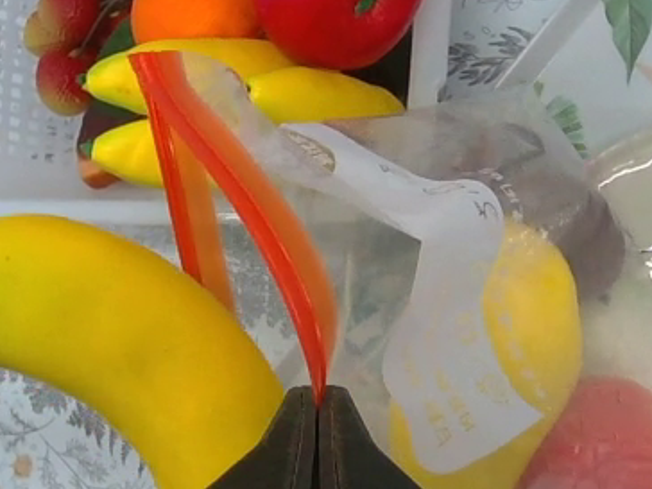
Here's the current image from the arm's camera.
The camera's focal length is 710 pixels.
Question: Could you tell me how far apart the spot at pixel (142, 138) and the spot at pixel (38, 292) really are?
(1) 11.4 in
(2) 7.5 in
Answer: 2

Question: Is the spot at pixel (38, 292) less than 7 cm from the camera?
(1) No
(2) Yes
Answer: 1

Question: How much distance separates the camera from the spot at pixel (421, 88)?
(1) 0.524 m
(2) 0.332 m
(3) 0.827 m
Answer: 2

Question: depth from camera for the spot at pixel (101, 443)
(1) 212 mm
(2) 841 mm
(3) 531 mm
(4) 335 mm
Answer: 3

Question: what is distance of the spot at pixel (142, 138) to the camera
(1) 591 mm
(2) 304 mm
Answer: 2

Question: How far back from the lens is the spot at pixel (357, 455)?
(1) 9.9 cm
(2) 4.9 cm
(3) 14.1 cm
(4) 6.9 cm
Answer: 1

